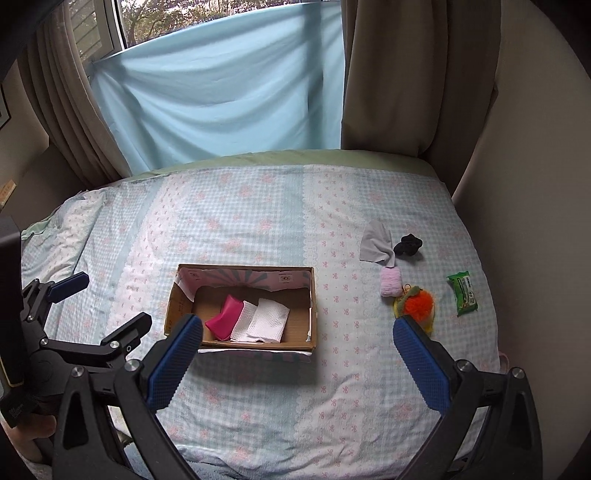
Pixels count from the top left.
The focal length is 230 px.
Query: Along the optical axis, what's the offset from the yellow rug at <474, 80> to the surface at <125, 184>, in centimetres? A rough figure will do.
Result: This photo doesn't show any yellow rug.
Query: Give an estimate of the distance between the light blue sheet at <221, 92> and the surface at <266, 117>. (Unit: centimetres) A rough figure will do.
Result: About 25 cm, straight-line.
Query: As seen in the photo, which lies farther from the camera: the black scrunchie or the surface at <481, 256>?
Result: I think the surface at <481, 256>.
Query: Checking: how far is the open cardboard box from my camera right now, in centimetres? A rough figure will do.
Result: 51 cm, roughly.
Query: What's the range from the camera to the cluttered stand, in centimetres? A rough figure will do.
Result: I don't see any cluttered stand in this image.
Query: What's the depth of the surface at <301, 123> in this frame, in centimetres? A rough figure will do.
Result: The surface at <301, 123> sits about 95 cm away.
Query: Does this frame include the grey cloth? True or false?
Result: true
